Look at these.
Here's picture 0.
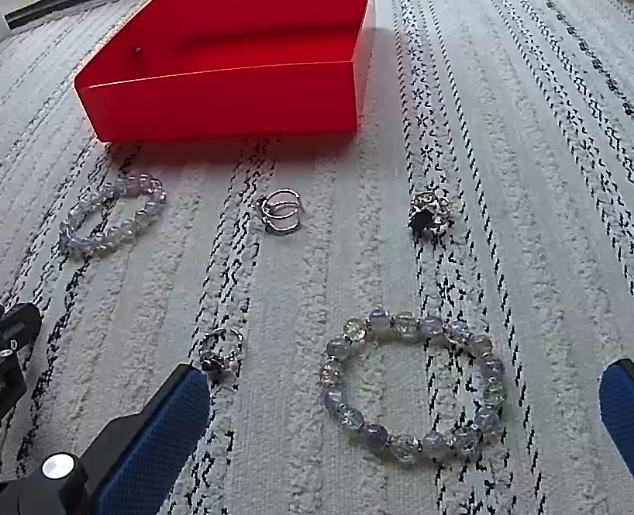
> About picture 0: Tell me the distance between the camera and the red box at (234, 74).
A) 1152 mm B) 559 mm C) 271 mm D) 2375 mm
C)
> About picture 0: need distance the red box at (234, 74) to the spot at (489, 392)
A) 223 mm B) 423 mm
A)
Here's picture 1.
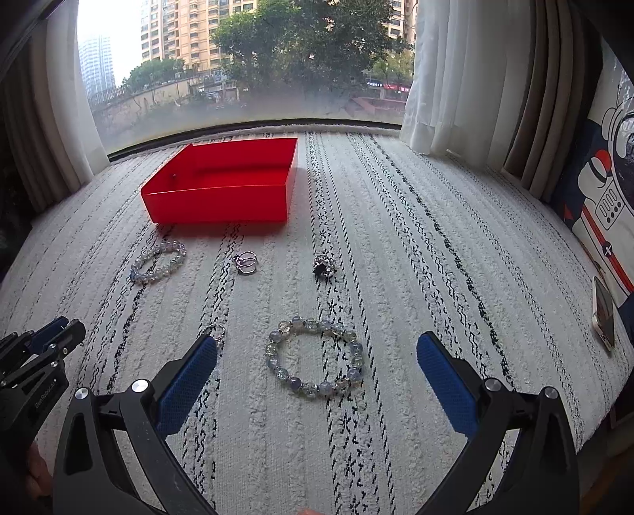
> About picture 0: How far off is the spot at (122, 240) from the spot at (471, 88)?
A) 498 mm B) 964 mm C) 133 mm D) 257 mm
D)
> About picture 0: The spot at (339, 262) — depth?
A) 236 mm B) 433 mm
A)
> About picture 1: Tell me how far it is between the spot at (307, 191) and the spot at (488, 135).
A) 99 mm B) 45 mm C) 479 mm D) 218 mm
C)
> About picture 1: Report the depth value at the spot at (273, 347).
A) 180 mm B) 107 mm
A)
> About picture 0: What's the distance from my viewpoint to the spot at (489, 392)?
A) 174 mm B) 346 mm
A)
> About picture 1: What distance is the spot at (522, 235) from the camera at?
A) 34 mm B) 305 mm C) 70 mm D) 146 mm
B)
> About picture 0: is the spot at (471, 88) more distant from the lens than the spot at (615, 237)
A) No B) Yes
B)
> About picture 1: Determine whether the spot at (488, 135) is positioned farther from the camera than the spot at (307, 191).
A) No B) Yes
B)
